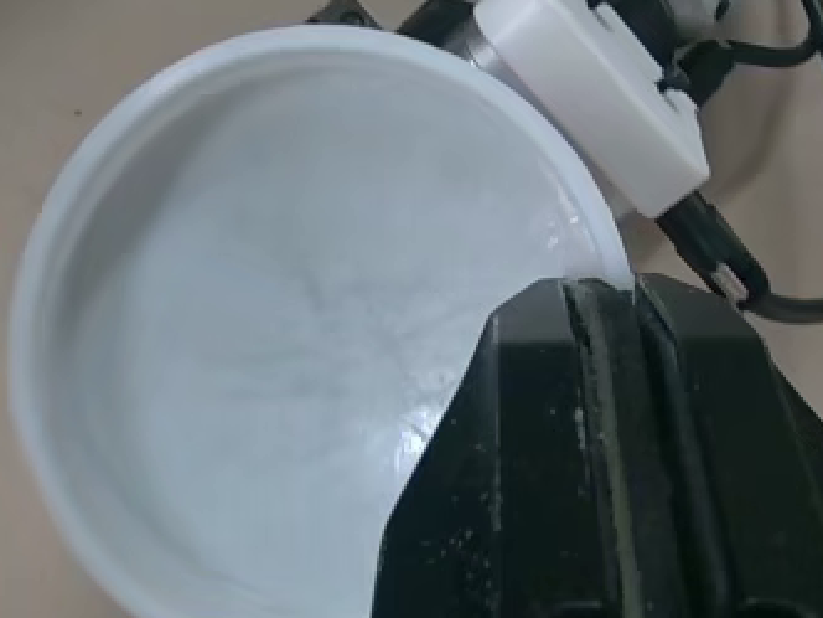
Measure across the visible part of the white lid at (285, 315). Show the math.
Actual size ≈ 6.4 cm
Edge pixels: (103, 585), (459, 60)
Apparent size = √((459 − 103)² + (585 − 60)²) = 634 px
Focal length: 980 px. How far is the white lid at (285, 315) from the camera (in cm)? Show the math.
Depth = focal length × actual size ÷ apparent size = 980 × 6.4 ÷ 634 = 9.9 cm
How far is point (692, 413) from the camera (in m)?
0.067
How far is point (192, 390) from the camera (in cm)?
10.5
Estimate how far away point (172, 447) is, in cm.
10.4
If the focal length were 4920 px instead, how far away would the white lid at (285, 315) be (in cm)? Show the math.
Depth = focal length × actual size ÷ apparent size = 4920 × 6.4 ÷ 634 = 49.7 cm
